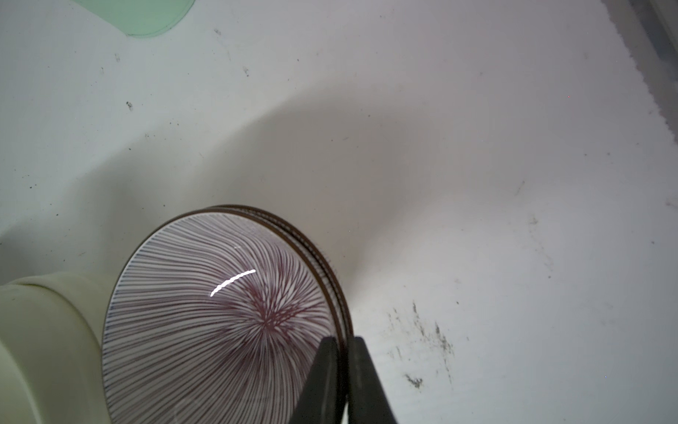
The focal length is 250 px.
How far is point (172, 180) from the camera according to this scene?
189 millimetres

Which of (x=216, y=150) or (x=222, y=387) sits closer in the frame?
(x=222, y=387)

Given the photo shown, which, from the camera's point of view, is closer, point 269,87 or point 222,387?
point 222,387

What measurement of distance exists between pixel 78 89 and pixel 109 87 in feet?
0.11

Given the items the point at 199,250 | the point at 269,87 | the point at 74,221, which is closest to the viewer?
the point at 199,250

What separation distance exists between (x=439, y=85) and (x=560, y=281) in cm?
12.3

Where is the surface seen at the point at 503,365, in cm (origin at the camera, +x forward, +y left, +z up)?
(14.6, -9.6, -8.3)

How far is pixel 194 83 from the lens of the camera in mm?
182

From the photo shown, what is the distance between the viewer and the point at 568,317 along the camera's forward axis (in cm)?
13.8

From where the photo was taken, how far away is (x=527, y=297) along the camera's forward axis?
0.465 feet

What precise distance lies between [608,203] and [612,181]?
0.01 m

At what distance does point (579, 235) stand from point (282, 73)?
0.20m

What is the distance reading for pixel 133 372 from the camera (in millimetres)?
118

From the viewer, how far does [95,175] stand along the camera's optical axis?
0.673 ft

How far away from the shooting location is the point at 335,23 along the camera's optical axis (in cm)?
15.9

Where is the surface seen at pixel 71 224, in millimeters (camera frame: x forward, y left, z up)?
(212, 230, -10)

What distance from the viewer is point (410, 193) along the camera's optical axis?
0.15 metres

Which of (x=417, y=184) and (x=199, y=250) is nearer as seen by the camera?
(x=199, y=250)

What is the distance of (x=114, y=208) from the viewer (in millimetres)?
202

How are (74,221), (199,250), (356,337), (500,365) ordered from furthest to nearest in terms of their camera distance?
1. (74,221)
2. (500,365)
3. (199,250)
4. (356,337)

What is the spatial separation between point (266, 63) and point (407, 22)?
3.71 inches

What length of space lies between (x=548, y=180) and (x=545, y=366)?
97 millimetres

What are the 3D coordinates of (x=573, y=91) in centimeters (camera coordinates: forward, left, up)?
(13.3, -12.6, 6.1)
